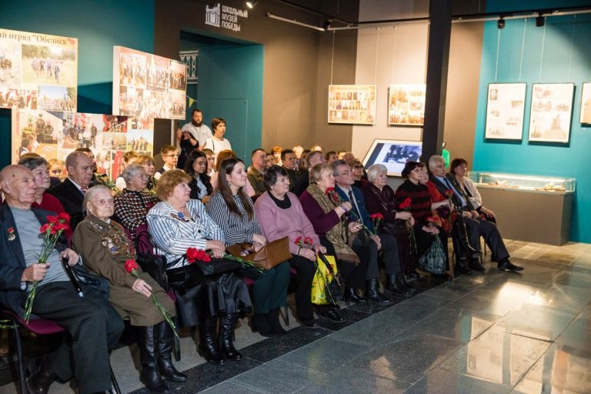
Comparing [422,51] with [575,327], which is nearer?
[575,327]

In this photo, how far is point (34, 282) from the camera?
335 centimetres

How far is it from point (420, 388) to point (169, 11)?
23.1ft

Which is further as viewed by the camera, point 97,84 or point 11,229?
point 97,84

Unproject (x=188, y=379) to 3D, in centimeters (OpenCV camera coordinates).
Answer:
(-69, 119, 390)

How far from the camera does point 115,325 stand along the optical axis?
138 inches

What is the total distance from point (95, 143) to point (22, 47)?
4.19ft

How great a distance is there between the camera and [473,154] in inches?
444

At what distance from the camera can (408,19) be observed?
11.6m

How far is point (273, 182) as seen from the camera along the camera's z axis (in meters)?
5.15

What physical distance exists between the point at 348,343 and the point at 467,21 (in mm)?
8204

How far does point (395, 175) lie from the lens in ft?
38.9

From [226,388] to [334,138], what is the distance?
9.60 metres

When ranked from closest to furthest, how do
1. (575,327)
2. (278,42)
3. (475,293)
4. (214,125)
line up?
(575,327) < (475,293) < (214,125) < (278,42)

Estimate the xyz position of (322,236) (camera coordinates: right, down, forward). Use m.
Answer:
(0.25, 0.37, 5.65)

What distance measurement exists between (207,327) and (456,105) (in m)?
8.40

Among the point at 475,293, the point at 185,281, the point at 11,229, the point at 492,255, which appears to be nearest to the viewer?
the point at 11,229

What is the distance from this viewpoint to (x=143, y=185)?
495 cm

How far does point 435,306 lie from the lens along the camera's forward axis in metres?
5.92

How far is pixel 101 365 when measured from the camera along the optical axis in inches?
132

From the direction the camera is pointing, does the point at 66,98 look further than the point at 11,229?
Yes

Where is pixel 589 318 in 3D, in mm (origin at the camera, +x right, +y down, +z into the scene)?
(2834, 1167, 5762)

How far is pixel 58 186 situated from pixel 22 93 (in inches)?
79.9
